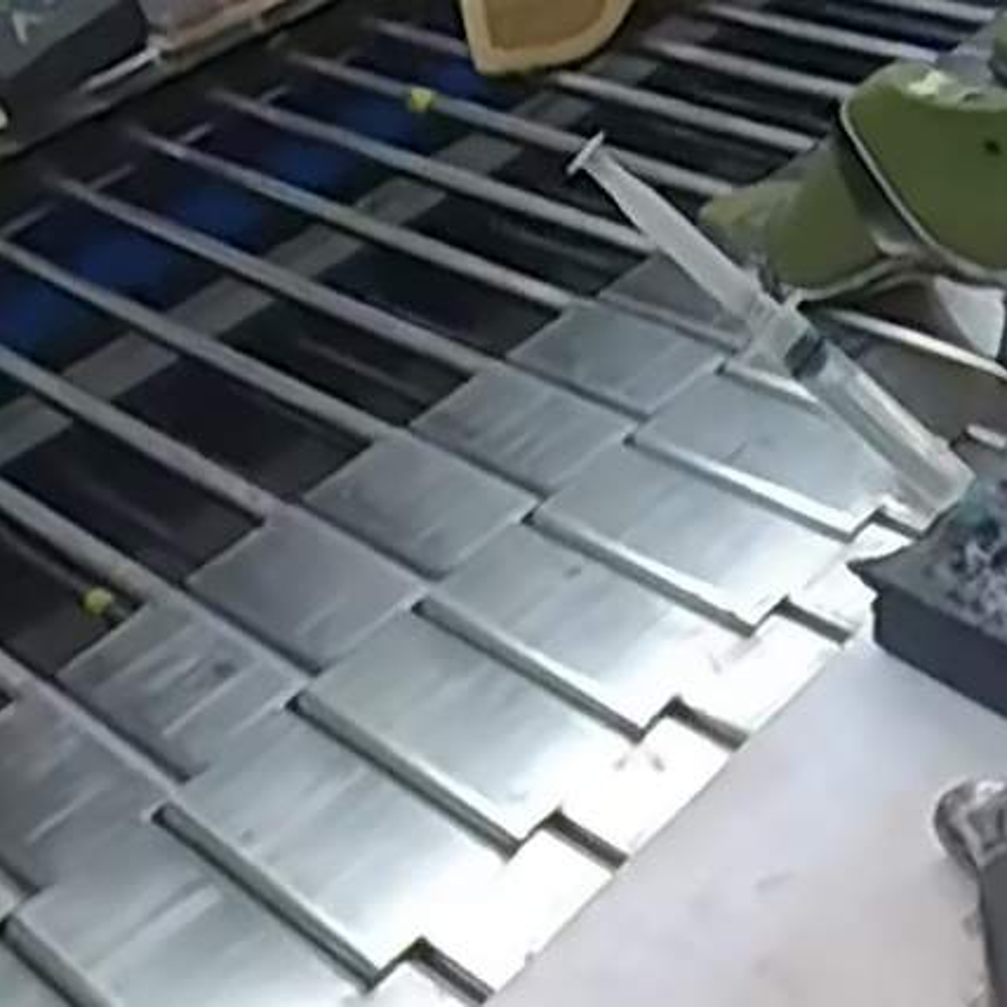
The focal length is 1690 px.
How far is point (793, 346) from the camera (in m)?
0.514
